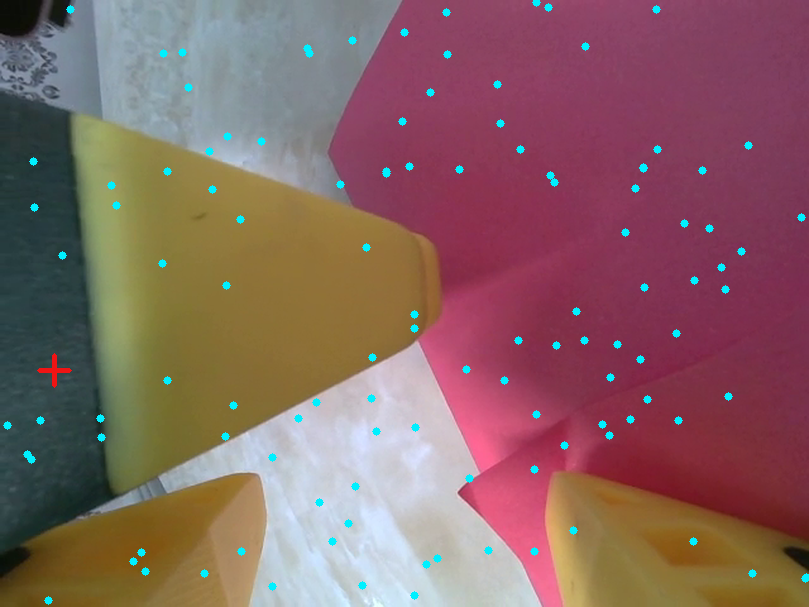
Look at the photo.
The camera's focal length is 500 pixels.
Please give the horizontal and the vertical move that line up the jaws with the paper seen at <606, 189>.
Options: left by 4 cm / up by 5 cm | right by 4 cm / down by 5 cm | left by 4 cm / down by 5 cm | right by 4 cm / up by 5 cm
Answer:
right by 4 cm / up by 5 cm
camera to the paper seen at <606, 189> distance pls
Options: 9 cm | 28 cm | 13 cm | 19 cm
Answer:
9 cm
